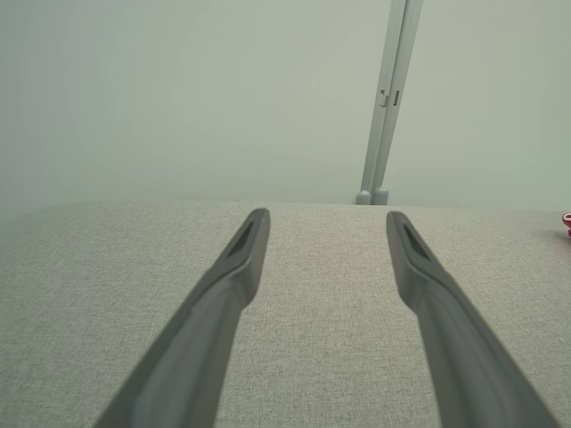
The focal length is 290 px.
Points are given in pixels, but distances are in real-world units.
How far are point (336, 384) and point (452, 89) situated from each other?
27.27 inches

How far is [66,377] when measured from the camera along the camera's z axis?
0.712 ft

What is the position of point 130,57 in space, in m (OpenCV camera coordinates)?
(-0.300, -0.305, 0.579)

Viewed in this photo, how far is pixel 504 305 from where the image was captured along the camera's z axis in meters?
0.263

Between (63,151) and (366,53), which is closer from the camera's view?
(366,53)

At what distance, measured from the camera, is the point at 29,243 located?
13.72 inches

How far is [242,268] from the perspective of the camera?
0.081 m

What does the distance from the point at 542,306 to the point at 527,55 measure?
2.149 ft

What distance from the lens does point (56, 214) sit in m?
0.401

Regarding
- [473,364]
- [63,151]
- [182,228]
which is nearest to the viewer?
[473,364]

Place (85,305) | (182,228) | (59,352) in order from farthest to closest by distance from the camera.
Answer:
(182,228)
(85,305)
(59,352)

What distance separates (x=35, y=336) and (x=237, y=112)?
51.7 centimetres

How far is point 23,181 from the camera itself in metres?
0.700

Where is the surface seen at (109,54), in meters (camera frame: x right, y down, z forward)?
(-0.338, -0.307, 0.574)

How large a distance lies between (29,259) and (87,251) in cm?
5.6

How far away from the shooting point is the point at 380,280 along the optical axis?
0.960ft

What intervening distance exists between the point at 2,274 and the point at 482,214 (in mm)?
619

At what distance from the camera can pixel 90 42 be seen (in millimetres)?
562

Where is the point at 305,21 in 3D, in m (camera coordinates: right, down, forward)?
(0.039, -0.379, 0.552)

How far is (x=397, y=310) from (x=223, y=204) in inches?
10.83

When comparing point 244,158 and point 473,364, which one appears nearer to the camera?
point 473,364

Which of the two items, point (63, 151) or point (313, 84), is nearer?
point (313, 84)

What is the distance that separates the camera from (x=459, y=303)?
6.4 centimetres
